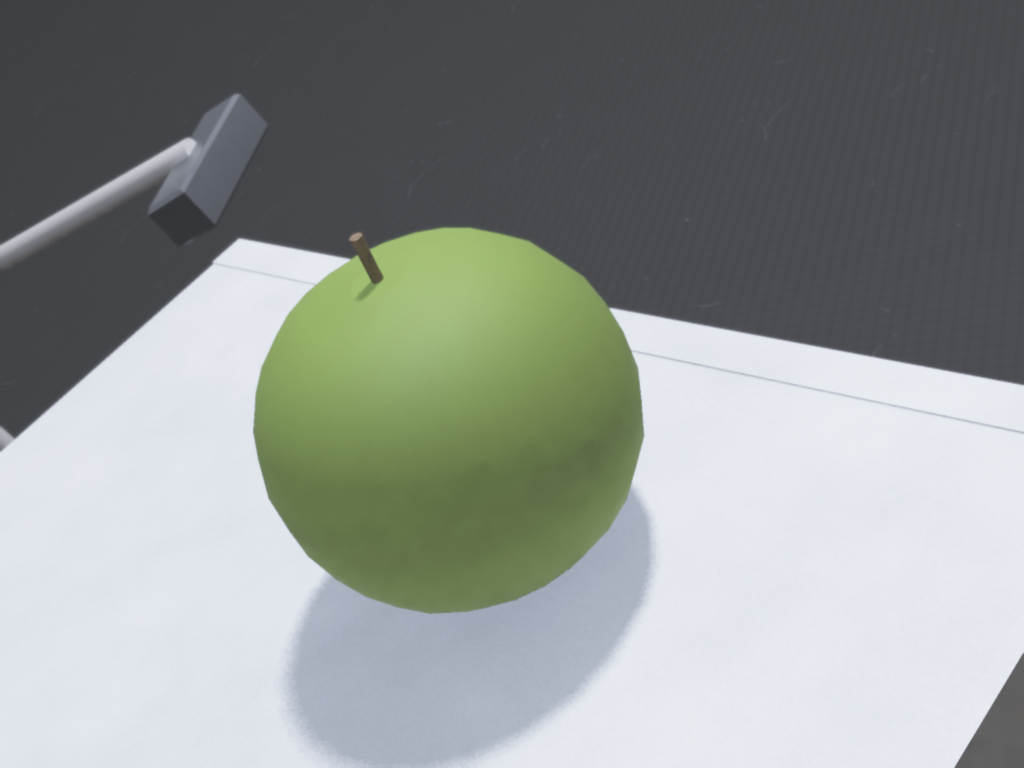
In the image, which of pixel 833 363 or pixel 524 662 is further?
pixel 833 363

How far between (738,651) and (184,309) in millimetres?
243

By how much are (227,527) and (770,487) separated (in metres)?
0.137

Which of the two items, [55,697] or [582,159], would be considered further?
[582,159]

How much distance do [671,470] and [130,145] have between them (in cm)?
131.5

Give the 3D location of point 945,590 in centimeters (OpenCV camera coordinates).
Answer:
(7.9, 3.8, 27.6)

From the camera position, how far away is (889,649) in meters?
0.271

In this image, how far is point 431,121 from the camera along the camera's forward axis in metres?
1.333

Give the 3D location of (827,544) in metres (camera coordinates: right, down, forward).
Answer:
(0.062, 0.031, 0.295)

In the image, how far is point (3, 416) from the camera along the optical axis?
1.205 m

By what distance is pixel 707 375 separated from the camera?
349 mm

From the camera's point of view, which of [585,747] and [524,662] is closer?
[585,747]

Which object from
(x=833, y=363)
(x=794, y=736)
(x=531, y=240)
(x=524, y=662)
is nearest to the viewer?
(x=794, y=736)

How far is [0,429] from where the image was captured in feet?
2.927

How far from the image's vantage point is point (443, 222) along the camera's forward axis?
1187 mm

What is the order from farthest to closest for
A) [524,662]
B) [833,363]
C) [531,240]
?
[531,240] > [833,363] > [524,662]

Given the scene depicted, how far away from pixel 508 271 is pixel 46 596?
165 millimetres

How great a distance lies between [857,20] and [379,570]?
100.9 cm

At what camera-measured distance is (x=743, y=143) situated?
43.85 inches

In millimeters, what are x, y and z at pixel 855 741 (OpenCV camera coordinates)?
(59, 61, 259)

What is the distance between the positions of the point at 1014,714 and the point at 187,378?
255 millimetres

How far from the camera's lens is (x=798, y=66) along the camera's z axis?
46.11 inches

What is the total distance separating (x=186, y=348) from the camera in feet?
1.465
